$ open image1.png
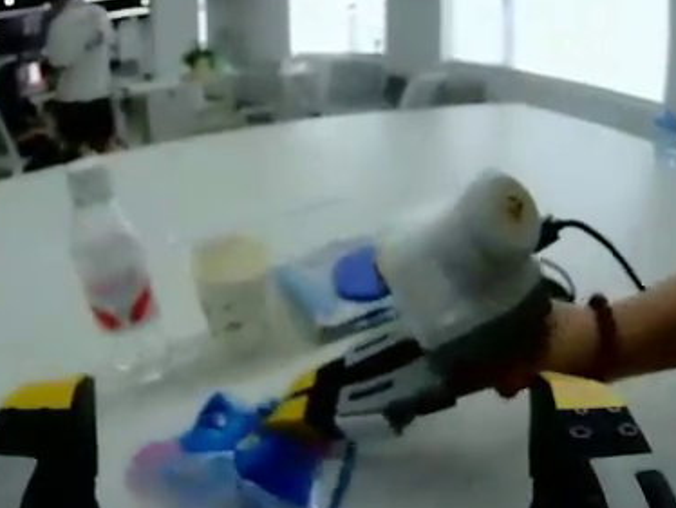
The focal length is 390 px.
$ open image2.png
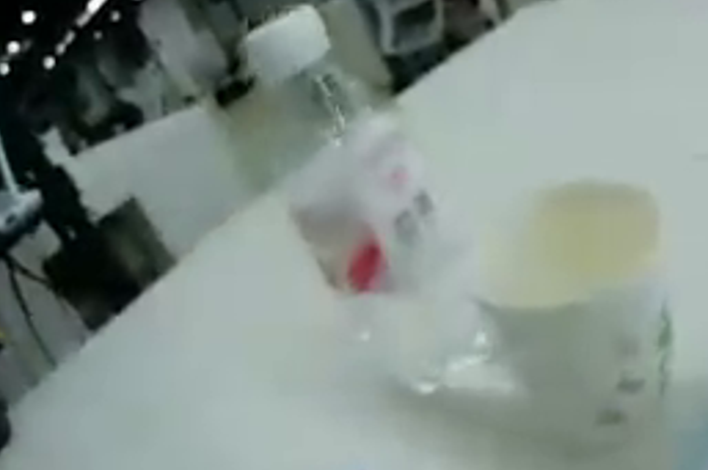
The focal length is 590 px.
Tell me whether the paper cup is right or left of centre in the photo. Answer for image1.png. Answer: Left.
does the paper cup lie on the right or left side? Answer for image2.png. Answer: Right.
